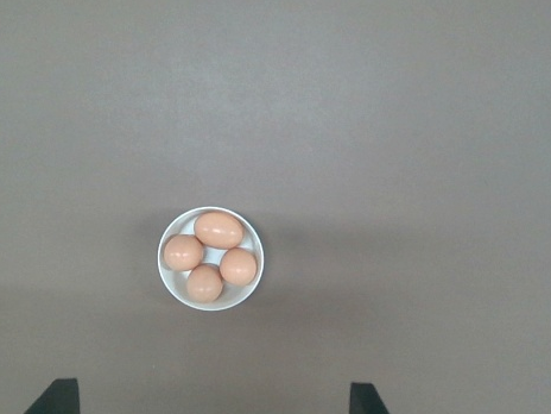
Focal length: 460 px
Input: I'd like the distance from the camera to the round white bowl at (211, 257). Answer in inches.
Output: roughly 21.6in
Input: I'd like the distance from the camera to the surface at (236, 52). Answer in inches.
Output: roughly 21.0in
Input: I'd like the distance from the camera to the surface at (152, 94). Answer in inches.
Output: roughly 21.0in
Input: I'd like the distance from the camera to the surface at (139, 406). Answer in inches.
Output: roughly 22.6in
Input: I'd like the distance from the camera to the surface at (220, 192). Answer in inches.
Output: roughly 21.6in
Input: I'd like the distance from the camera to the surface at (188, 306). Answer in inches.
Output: roughly 22.1in
